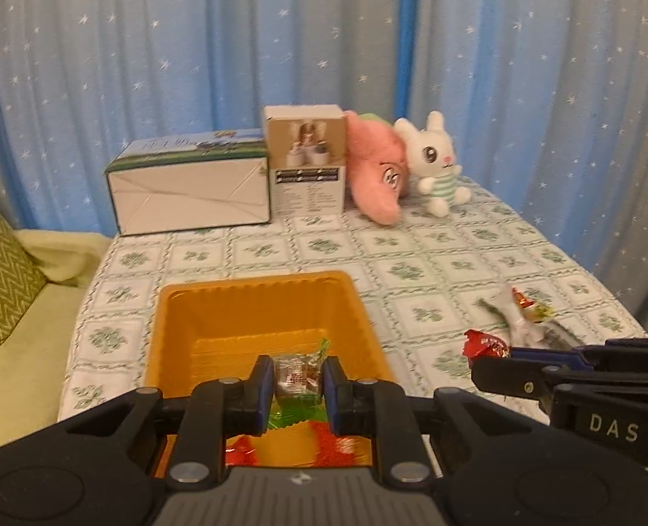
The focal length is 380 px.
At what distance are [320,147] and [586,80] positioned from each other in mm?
767

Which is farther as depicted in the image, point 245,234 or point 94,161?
point 94,161

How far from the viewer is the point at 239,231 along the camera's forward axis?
62.7 cm

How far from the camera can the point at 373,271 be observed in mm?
547

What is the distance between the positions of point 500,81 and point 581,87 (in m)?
0.24

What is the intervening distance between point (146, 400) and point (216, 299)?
1.084ft

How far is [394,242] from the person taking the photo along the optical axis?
614 millimetres

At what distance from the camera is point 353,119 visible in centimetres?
62.4

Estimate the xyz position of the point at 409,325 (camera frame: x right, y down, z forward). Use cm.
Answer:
(10.7, 7.7, 45.9)

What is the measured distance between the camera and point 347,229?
645 mm

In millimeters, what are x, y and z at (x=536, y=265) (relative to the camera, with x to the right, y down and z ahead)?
(367, 1, 577)

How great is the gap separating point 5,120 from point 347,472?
1.37m

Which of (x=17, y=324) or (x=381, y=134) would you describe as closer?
(x=381, y=134)

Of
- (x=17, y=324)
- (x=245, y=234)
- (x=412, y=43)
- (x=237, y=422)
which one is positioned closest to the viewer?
(x=237, y=422)

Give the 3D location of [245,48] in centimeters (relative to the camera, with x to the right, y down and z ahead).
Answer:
(-18.3, -52.5, 79.7)

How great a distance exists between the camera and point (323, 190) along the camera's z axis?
66.4 centimetres

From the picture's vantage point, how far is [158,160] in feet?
1.85

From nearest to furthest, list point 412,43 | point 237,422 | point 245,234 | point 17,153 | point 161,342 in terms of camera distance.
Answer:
point 237,422, point 161,342, point 245,234, point 412,43, point 17,153

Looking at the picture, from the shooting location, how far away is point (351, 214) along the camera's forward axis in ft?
2.25

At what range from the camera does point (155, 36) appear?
72.9cm

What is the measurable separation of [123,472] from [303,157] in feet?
1.99

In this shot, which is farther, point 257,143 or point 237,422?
point 257,143

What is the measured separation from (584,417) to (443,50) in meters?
0.84
